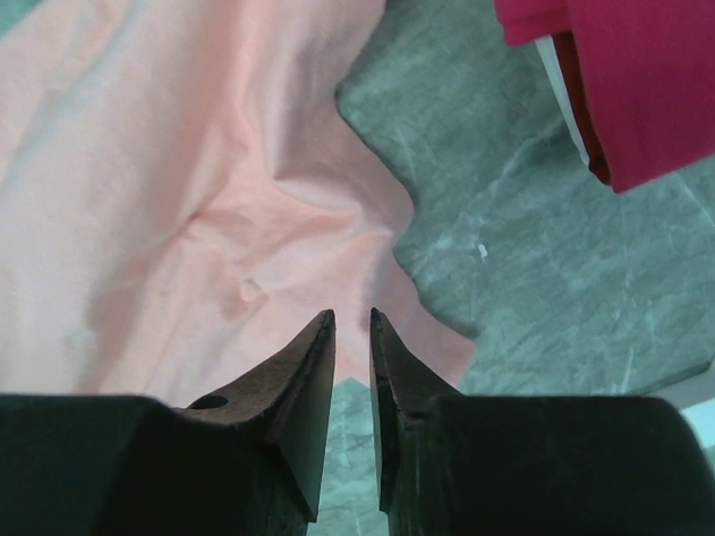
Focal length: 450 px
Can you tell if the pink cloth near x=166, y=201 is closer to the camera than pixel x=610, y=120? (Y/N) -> N
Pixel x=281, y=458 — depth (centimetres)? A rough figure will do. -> 6 centimetres
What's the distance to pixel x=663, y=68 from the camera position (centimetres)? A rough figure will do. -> 14 centimetres
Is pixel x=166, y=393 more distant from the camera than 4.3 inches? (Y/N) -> Y
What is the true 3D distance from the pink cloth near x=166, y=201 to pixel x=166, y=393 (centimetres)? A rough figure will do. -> 12 centimetres
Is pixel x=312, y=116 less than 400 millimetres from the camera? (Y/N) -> Y
